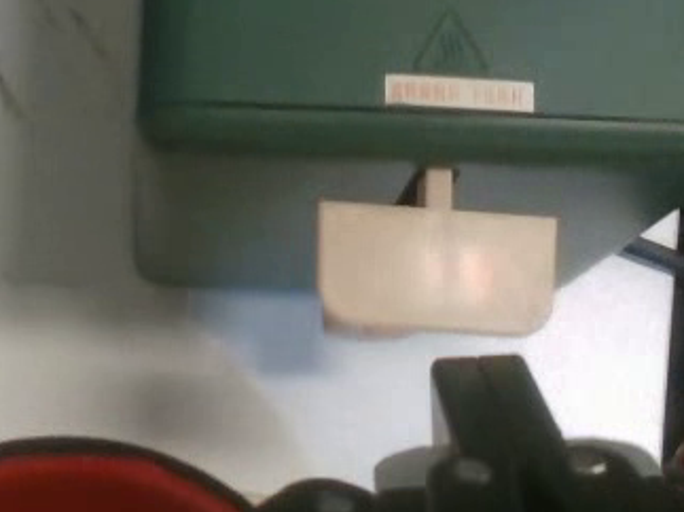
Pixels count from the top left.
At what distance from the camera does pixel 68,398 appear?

0.385 meters

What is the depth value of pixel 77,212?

0.398 meters

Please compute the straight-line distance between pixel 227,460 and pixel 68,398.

0.052 meters

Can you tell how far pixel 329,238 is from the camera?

0.257 meters

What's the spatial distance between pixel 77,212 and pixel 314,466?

0.108 meters

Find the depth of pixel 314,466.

0.392 meters

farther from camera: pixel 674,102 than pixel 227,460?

Nope

